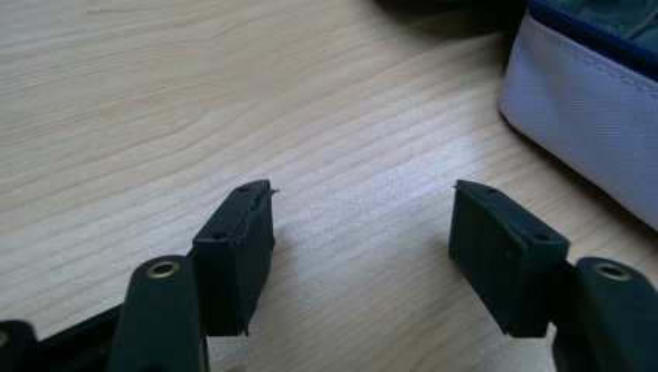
Input: Locate the case and estimate the distance from the camera (centimeters). It may not be in the frame, in which case answer can't see it.
Output: (590, 148), 11cm
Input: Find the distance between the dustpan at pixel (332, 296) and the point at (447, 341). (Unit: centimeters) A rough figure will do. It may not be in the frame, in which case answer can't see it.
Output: can't see it
